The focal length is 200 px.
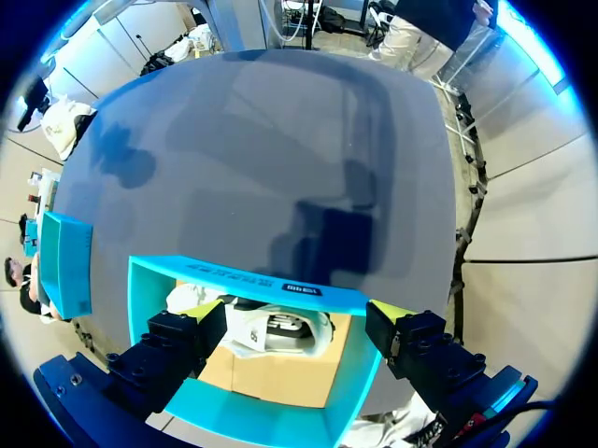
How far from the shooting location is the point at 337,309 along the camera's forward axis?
0.685 feet

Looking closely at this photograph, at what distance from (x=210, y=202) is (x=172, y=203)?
0.100 meters

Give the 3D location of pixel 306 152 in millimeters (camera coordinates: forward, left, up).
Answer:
(377, -17, 153)

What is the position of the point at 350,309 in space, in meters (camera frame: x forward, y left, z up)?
(0.208, -0.061, -0.093)

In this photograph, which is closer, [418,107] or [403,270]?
[403,270]

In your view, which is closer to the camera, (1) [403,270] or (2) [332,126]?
(1) [403,270]

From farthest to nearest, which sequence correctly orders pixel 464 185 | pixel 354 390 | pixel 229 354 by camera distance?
pixel 464 185
pixel 229 354
pixel 354 390

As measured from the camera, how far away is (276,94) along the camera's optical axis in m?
0.397

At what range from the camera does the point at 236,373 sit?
1.047 feet

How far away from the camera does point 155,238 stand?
36.0 centimetres

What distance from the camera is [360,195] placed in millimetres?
365

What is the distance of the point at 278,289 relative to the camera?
0.833 ft

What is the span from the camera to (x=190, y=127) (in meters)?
0.392

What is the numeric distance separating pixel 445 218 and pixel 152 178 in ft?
2.288

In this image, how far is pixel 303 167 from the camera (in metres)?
0.373

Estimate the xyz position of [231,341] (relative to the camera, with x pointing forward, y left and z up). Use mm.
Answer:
(241, 96, -163)

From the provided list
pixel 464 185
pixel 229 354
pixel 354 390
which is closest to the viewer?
pixel 354 390

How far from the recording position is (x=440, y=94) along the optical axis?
50.21 inches

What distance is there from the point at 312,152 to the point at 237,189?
16.6 centimetres

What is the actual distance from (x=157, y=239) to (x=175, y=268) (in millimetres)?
192

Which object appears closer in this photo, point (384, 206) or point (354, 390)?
point (354, 390)

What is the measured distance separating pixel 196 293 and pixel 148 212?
0.836 ft

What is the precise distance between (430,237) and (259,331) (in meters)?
0.374
